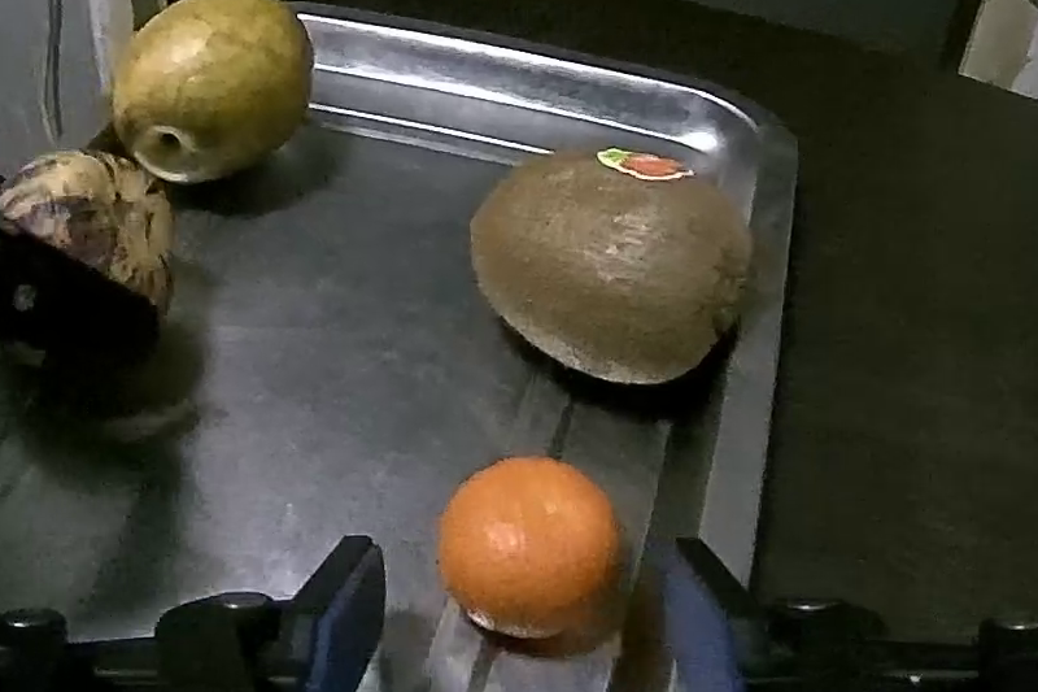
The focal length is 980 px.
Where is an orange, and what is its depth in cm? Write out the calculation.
Pixel: (530, 547)
Edges: (437, 549), (628, 558)
Apparent size = sqrt((628 - 437)^2 + (558 - 549)^2) = 191 px
True size: about 3.1 cm
Depth = focal length * true size / apparent size = 980 * 3.1 / 191 = 15.9 cm
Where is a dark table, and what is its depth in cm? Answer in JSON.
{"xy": [968, 278], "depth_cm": 27.1}
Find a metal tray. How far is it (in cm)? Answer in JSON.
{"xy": [553, 83], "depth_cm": 31.2}
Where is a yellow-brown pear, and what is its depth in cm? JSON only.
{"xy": [216, 83], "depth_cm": 24.0}
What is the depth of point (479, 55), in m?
0.315
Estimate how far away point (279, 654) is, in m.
0.100
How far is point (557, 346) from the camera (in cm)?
21.2
